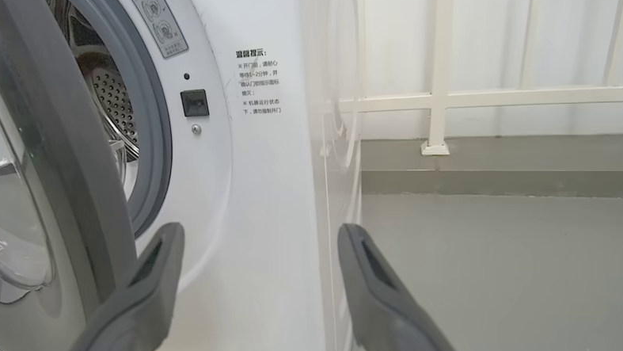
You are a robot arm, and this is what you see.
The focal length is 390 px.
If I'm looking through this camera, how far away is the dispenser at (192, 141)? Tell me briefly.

I'd need a view that shows the dispenser, and this one doesn't.

